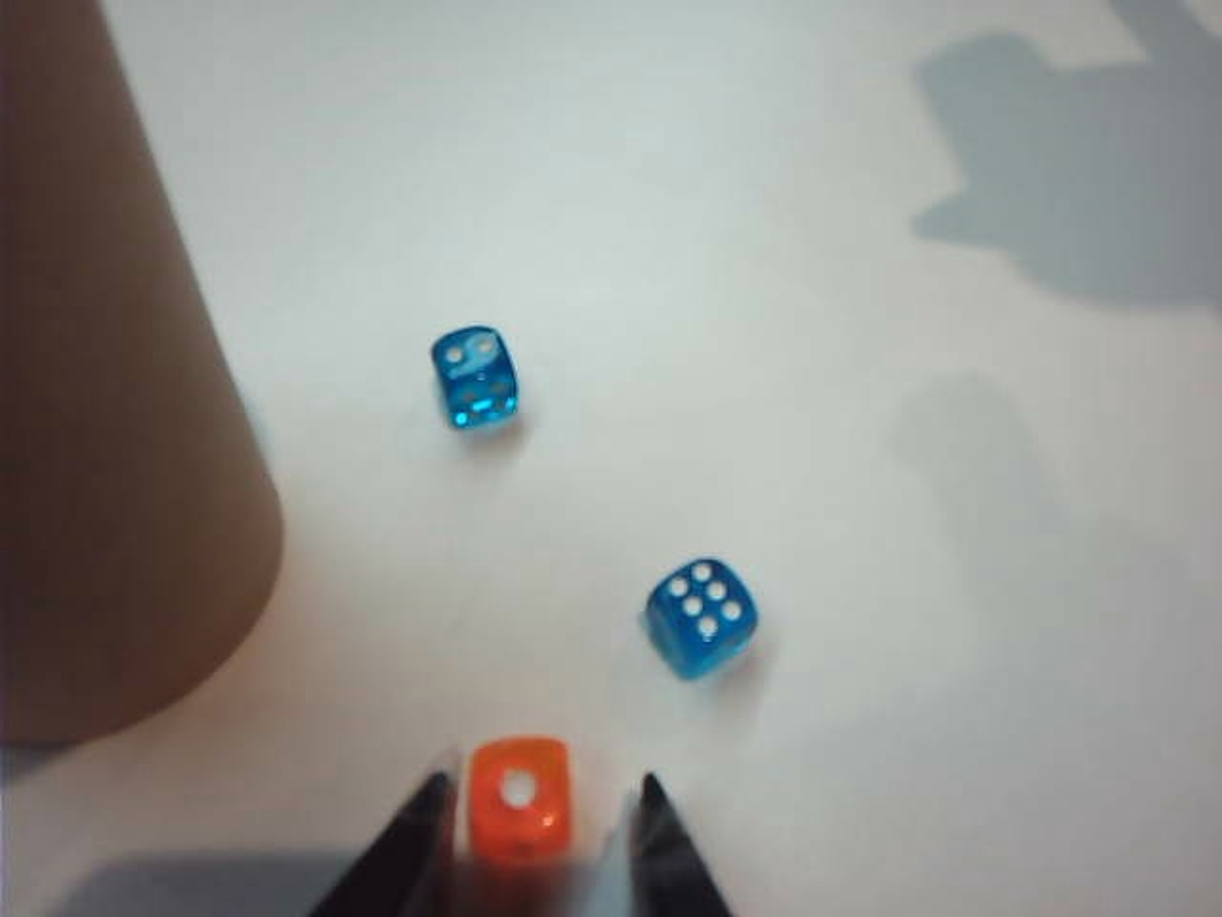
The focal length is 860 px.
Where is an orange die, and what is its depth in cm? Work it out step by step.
Position in the image: (520, 797)
Edge pixels: (468, 800), (569, 800)
Apparent span = 569 - 468 = 101 px
Physical span ≈ 1.2 cm
Depth = focal length · physical span / apparent span = 860 · 1.2 / 101 = 10.2 cm
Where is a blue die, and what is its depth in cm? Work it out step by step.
Position in the image: (701, 619)
Edge pixels: (658, 646), (744, 585)
Apparent span = √((744 - 658)² + (646 - 585)²) = 105 px
Physical span ≈ 1.4 cm
Depth = focal length · physical span / apparent span = 860 · 1.4 / 105 = 11.5 cm
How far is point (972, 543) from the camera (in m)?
0.13
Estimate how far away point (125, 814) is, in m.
0.11
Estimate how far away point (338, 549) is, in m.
0.13
